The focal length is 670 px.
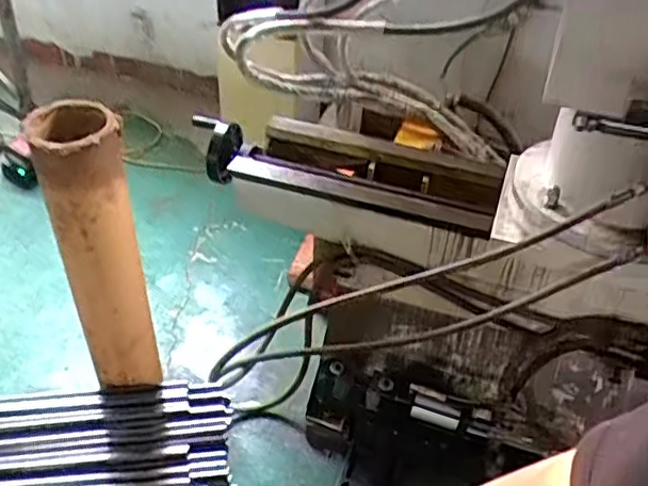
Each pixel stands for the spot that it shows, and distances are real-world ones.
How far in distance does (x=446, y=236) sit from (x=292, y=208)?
0.374 metres

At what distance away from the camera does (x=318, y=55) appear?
1.952 metres

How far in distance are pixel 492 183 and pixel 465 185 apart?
7.5 centimetres

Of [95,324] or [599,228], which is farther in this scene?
[599,228]

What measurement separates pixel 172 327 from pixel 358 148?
79.9cm

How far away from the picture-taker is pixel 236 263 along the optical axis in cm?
227.6

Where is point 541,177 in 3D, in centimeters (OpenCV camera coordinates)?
(44.1, -13.3, 136.3)

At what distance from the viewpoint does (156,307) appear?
6.771 feet

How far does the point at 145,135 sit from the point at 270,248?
2.151 feet

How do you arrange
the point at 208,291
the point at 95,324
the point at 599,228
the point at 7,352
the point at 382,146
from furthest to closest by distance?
the point at 208,291, the point at 7,352, the point at 382,146, the point at 599,228, the point at 95,324

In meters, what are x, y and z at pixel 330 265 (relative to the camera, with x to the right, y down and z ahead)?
(0.017, 0.056, 1.656)

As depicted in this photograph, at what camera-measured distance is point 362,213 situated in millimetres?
1470

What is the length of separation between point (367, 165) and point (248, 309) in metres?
0.687

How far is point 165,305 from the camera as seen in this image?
2.056m

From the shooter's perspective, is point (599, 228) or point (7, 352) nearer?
point (599, 228)

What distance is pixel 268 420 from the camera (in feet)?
5.849

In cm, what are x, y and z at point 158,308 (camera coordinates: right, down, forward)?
(-50.6, 20.0, 205.7)

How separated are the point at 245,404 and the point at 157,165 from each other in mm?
1096

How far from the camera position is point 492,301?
1.558 metres

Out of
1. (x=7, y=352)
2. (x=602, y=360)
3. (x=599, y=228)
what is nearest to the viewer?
(x=599, y=228)

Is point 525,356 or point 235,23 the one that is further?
point 235,23

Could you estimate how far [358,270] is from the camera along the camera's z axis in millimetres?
1644

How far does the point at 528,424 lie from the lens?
1.522 meters
